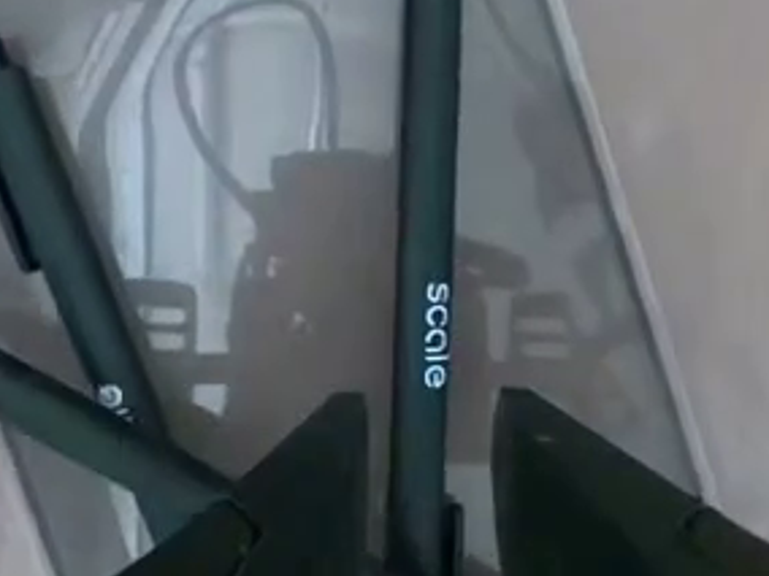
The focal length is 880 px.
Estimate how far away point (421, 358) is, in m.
0.154
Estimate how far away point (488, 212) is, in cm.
16.3
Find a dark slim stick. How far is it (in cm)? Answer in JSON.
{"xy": [33, 179], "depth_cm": 15.7}
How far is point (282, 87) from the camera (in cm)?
16.1
